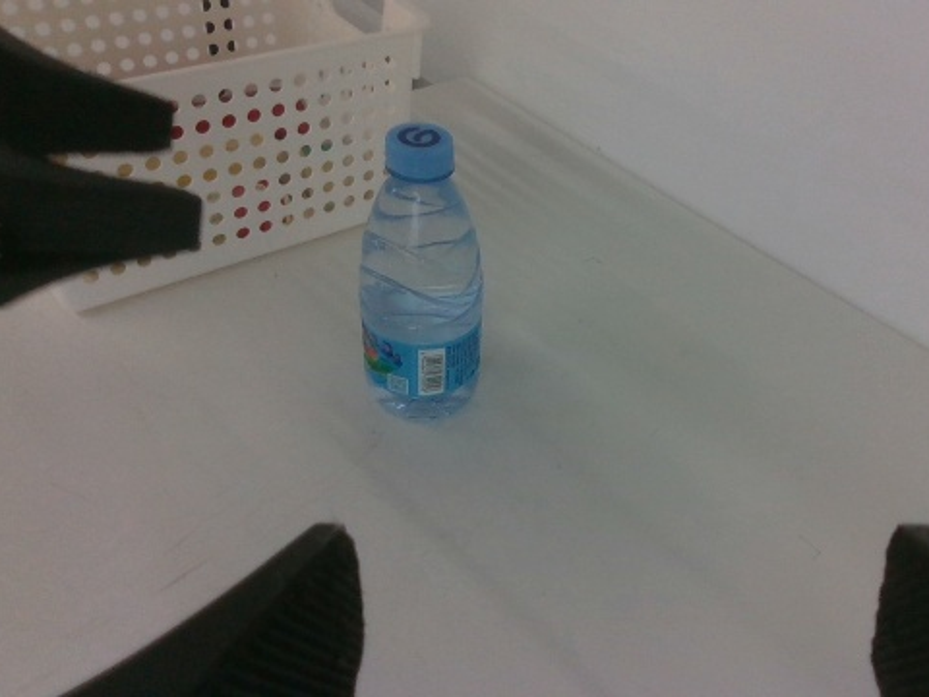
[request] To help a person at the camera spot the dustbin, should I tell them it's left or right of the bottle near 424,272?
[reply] left
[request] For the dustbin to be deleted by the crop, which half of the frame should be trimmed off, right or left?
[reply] left
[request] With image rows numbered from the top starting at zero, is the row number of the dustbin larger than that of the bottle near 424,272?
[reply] no
